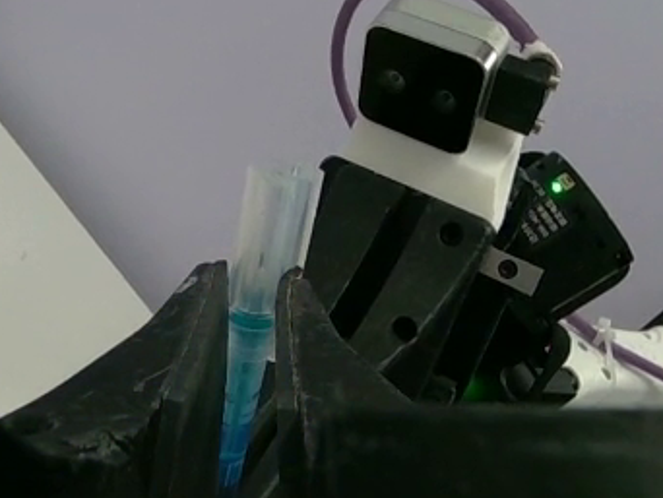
<question>Estimate how far from the lens the point at (223, 278) is. (in millimeters) Number only.</question>
<answer>143</answer>
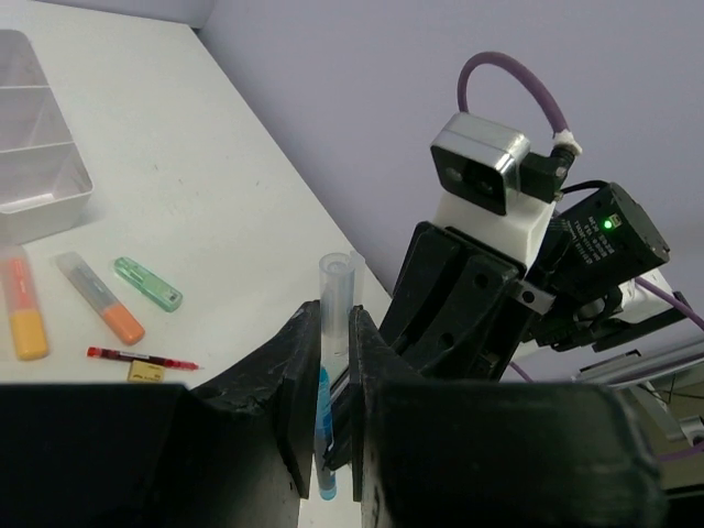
<question>Estimate how far from the lens the point at (394, 322) is. (in millimeters) Number only.</question>
<answer>228</answer>
